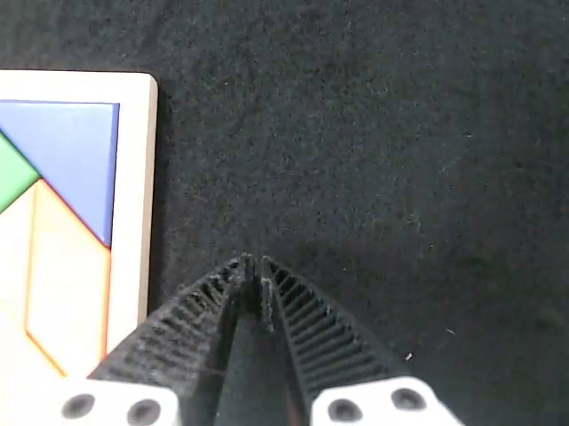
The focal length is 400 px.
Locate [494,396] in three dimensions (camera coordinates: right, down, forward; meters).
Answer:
(0.070, 0.061, 0.131)

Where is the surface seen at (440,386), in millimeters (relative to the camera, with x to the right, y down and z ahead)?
(52, 58, 131)

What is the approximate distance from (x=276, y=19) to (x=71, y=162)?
0.281 ft

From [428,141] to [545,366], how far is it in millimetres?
83

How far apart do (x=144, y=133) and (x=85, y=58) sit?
37mm

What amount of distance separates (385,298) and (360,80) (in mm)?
75

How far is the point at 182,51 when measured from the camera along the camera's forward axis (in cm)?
14.2

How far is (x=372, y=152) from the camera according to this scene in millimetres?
138

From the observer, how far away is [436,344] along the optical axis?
5.21 inches

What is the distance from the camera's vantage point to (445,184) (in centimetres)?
13.7

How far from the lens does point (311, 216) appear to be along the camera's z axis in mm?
136

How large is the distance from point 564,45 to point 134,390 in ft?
0.551

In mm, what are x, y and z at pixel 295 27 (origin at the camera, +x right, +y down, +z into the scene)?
(6, -63, 142)

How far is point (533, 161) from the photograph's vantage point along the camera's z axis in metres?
0.136

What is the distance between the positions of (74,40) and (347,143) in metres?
0.103

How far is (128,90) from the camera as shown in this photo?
5.40 inches

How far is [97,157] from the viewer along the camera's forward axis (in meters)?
0.135

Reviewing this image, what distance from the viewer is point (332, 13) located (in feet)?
0.467
